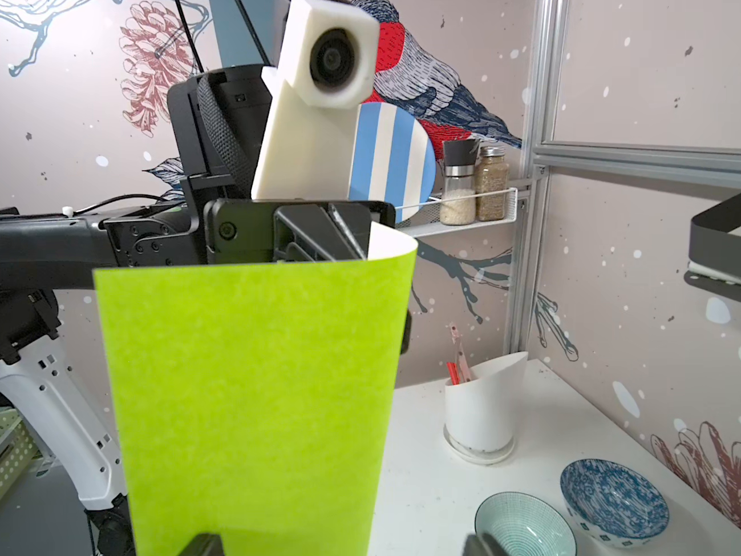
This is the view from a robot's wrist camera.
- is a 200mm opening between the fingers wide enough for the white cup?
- yes
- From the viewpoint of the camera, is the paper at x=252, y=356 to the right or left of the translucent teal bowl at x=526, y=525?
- left
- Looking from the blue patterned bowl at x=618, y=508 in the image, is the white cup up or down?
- up
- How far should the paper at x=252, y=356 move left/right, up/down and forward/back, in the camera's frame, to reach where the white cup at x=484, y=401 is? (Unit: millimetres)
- right by 236mm; down by 92mm; forward by 494mm
